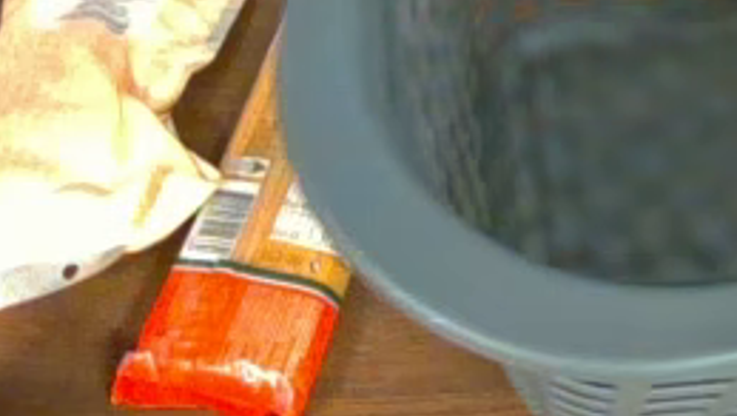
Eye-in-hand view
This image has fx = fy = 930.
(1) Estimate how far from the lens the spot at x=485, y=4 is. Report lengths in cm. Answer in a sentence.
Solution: From where the picture was taken, the spot at x=485, y=4 is about 46.0 cm away.
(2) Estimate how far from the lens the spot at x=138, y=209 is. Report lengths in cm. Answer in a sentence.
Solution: From where the picture was taken, the spot at x=138, y=209 is about 48.0 cm away.
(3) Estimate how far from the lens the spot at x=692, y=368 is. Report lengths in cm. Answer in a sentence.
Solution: From where the picture was taken, the spot at x=692, y=368 is about 15.2 cm away.
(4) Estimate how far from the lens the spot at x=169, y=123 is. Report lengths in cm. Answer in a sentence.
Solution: From where the picture was taken, the spot at x=169, y=123 is about 51.7 cm away.
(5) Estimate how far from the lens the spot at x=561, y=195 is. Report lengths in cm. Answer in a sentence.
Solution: From where the picture was taken, the spot at x=561, y=195 is about 44.6 cm away.
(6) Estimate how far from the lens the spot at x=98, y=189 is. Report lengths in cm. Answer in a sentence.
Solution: From where the picture was taken, the spot at x=98, y=189 is about 48.9 cm away.
